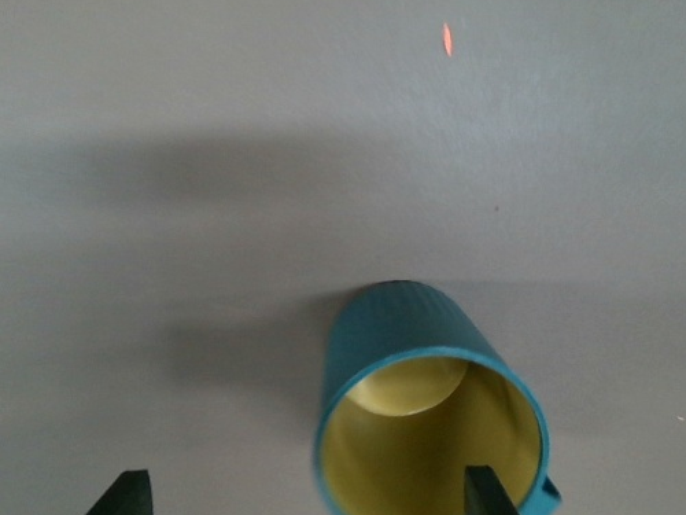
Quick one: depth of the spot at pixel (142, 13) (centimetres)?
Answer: Approximately 24.6 centimetres.
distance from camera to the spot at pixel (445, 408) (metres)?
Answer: Its depth is about 0.277 metres.
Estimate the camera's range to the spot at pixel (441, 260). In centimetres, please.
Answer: About 27.0 centimetres.
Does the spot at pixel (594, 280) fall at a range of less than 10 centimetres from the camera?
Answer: No.
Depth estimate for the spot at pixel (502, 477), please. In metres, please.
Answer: Its depth is about 0.214 metres.
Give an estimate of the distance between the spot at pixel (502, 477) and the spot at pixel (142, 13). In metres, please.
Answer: It's about 0.258 metres.
